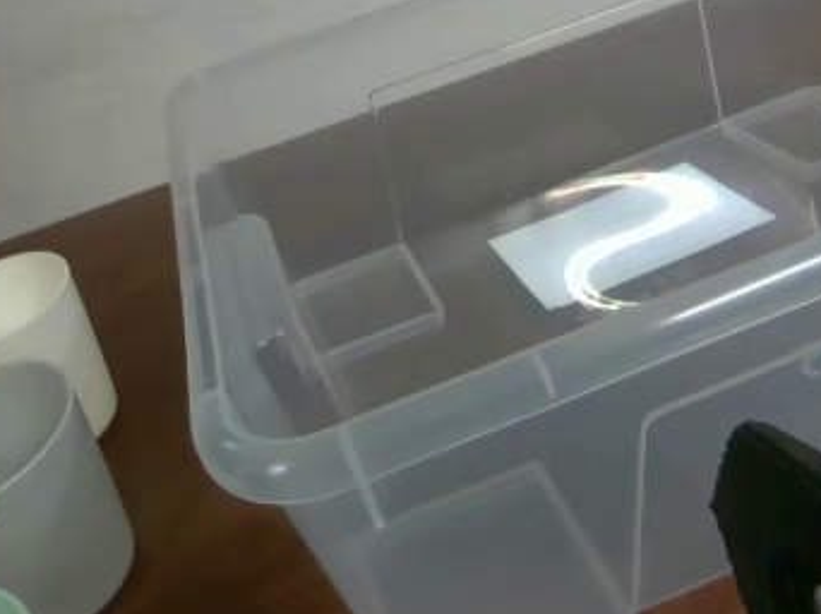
Which way is the container seen at column 680, row 188 from the fingertips, left or right, and how far in m? Round it.
right 0.18 m
Would a 0.7 m advance of the TCP along its approach vector fall short of the container seen at column 680, row 188? Write 1 for yes and 0 for no.
0
